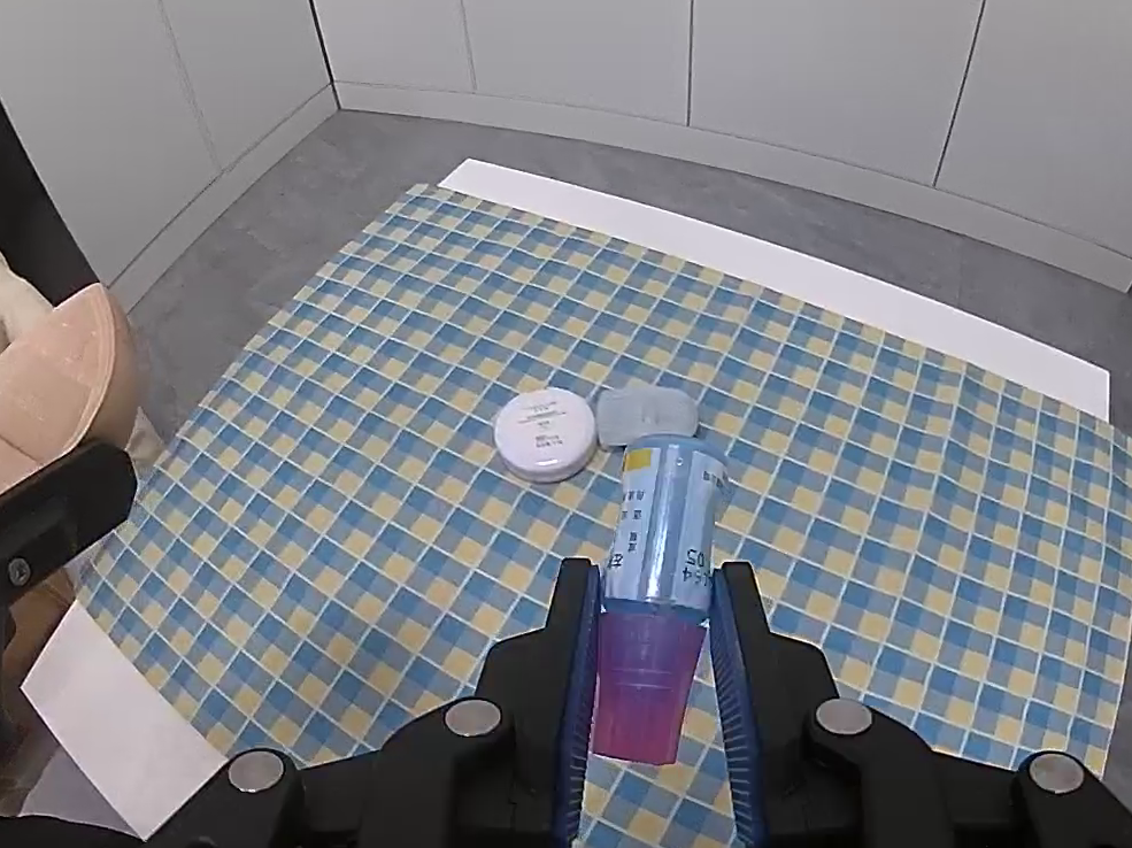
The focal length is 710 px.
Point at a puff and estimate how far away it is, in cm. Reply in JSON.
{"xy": [62, 390], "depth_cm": 11.8}
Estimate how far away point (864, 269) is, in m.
1.149
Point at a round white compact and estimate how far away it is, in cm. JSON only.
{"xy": [545, 436], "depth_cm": 38.3}
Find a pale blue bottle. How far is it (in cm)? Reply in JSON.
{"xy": [671, 522], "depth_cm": 11.6}
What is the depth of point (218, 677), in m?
0.307
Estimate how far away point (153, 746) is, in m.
0.279
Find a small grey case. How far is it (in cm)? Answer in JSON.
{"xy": [642, 409], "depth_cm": 39.7}
